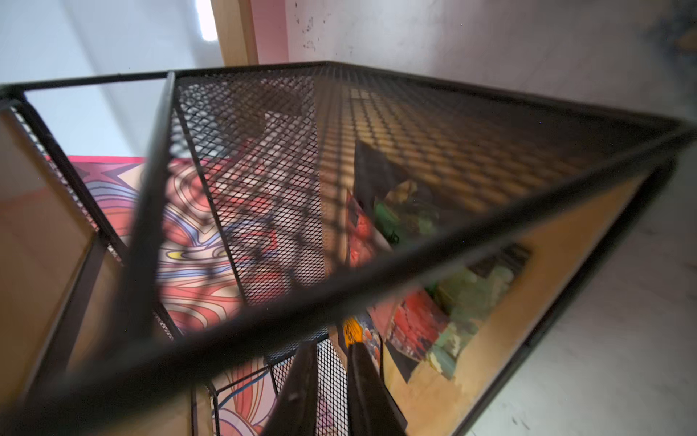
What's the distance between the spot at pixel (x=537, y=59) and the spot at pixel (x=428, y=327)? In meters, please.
Close to 0.097 meters.

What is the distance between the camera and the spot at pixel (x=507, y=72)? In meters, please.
It's 0.074 meters away.

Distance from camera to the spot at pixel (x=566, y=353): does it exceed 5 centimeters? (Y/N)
Y

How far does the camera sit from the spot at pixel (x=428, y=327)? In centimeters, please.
Maybe 10.9 centimeters.

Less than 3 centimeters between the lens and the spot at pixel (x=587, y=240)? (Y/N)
N

